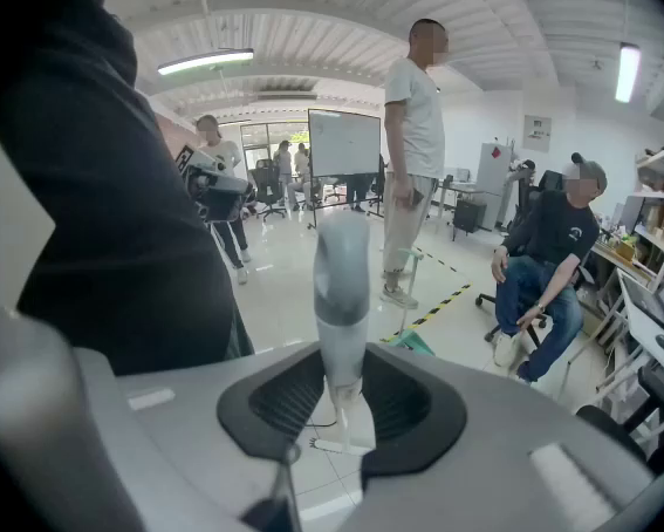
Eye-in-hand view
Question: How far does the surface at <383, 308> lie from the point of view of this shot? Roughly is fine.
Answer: Approx. 1.3 metres

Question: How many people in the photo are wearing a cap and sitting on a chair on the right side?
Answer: One person in a cap is sitting on a chair on the right side.

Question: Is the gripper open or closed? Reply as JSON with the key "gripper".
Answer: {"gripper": "open"}

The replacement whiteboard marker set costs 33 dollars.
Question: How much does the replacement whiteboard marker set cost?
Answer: The replacement whiteboard marker set costs 33 dollars.

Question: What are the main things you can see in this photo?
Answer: There are several people, a whiteboard on a stand, office chairs, desks, ceiling lights and yellow and black floor tape in view.

